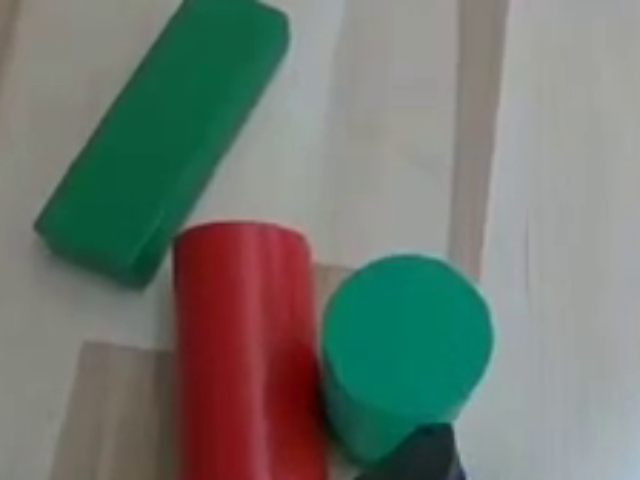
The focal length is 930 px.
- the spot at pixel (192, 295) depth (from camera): 0.202 metres
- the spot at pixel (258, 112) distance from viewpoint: 0.244 metres
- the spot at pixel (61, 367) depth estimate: 0.221 metres
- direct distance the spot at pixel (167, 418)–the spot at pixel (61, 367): 0.025 metres
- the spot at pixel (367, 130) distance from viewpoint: 0.243 metres
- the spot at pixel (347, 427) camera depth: 0.184 metres
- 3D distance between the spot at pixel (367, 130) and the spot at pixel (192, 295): 0.068 metres
